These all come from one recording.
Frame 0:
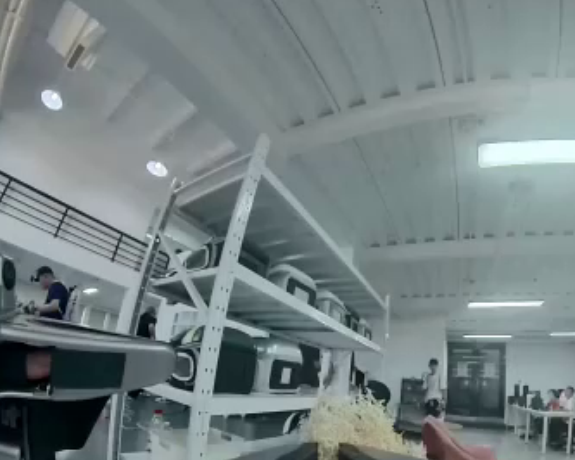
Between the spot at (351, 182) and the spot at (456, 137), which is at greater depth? the spot at (351, 182)
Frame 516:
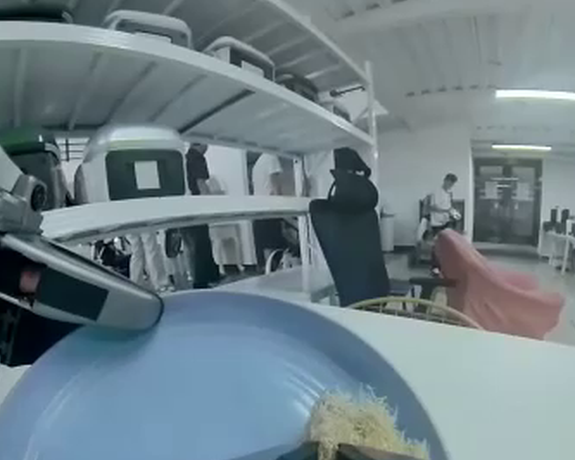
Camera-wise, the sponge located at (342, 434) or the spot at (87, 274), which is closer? the sponge located at (342, 434)
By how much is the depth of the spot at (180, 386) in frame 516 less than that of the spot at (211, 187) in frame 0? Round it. 105 cm
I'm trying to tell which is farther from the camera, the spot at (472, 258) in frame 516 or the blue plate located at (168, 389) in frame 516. the spot at (472, 258) in frame 516
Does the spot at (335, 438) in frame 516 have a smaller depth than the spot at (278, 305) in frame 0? yes
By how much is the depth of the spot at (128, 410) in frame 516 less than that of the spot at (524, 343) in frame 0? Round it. 381 cm
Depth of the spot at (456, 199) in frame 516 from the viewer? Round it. 445 cm
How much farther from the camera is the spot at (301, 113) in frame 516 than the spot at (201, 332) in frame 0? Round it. 30 cm
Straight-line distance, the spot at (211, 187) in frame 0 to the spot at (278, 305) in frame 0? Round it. 59 cm
